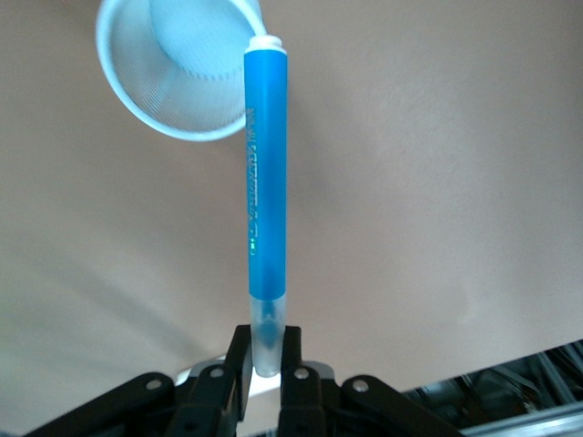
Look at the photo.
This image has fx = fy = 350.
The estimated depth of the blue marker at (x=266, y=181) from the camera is 12.1 cm.
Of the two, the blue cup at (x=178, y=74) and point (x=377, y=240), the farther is point (x=377, y=240).
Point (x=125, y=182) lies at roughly 34.2 cm from the camera.
